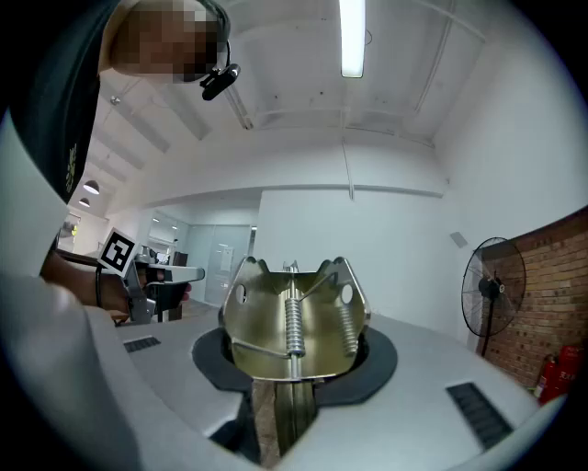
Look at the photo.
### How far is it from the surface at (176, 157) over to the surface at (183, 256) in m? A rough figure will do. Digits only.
2.2

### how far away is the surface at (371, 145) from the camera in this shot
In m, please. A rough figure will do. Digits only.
1.5

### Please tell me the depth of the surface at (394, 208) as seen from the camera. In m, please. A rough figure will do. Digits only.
1.3

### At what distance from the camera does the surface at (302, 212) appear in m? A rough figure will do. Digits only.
1.5

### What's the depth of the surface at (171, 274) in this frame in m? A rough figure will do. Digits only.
0.2

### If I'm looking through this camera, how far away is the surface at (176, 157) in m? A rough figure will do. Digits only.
2.2

